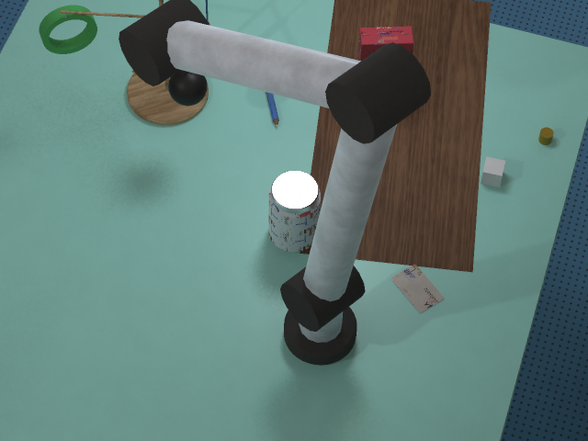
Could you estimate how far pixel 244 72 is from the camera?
2285 millimetres

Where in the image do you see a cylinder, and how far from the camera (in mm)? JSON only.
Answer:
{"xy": [546, 136], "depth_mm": 3052}

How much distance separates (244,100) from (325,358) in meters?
0.584

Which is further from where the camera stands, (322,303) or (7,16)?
(7,16)

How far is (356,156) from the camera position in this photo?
2266 millimetres

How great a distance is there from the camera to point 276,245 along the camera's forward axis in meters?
2.927

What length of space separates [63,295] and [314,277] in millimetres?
503

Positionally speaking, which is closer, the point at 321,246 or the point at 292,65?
the point at 292,65

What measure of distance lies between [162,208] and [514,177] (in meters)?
0.644

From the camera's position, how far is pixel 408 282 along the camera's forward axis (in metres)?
2.896

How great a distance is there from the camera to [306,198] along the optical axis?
2.828 meters

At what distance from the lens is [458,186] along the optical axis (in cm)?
301.2

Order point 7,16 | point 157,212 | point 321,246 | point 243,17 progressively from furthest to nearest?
1. point 7,16
2. point 243,17
3. point 157,212
4. point 321,246

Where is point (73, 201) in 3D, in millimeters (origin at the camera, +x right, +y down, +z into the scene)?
(-396, -34, 2980)

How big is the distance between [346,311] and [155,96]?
1.934 feet

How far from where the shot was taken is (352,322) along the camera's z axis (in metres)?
2.810

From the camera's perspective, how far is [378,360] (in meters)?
2.810

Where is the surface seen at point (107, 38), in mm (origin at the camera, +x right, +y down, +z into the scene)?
(-359, -352, 3193)
